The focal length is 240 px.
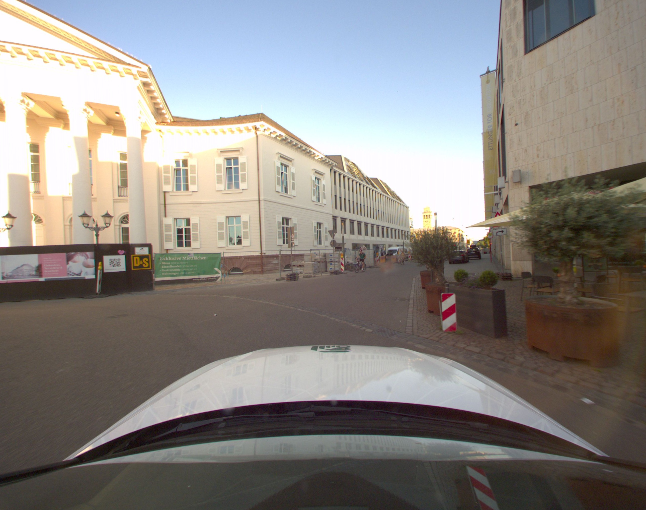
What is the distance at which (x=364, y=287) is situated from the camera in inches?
437

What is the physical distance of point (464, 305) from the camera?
16.3 feet

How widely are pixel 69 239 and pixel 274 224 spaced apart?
15453 millimetres

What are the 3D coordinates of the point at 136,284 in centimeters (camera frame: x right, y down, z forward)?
(-994, 157, 1257)

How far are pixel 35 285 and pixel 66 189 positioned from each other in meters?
11.2

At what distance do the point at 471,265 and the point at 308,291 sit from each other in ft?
58.6

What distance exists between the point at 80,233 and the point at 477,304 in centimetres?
2227

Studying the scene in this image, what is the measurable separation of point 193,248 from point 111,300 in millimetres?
12418

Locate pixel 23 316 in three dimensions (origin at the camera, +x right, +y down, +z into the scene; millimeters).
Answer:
(-8902, 1804, 7066)

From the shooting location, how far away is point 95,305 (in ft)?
28.3

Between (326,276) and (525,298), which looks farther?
(326,276)

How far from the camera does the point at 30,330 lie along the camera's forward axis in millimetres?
5235

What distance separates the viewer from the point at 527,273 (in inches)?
445

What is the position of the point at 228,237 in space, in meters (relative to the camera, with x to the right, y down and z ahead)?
(-8.99, -1.46, 21.91)

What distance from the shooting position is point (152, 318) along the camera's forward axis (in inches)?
241

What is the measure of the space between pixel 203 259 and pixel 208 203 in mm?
9229

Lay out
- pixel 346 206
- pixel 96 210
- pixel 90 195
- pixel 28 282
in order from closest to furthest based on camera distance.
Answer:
pixel 28 282 → pixel 90 195 → pixel 96 210 → pixel 346 206

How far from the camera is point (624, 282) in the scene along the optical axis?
869 cm

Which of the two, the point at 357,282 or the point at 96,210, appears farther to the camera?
the point at 96,210

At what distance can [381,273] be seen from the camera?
17799mm

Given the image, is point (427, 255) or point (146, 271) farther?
point (146, 271)

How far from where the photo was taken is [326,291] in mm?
10331

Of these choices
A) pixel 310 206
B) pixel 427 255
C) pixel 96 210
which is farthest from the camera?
pixel 310 206
